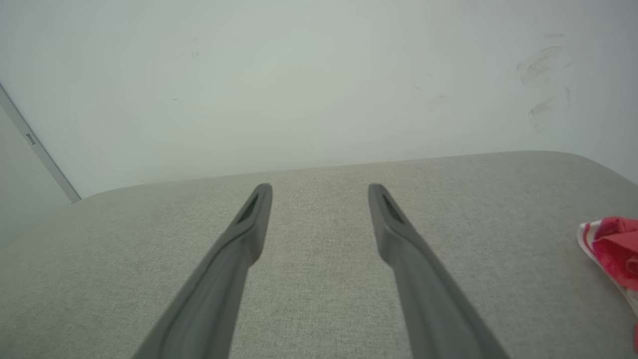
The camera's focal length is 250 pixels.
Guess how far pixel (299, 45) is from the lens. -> That's 52.3 cm.
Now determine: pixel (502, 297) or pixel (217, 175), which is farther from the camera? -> It's pixel (217, 175).
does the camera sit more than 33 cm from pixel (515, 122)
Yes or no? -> yes
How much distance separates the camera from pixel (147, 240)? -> It's 34.9 cm away.
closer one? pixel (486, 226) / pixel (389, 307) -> Pixel (389, 307) is nearer.
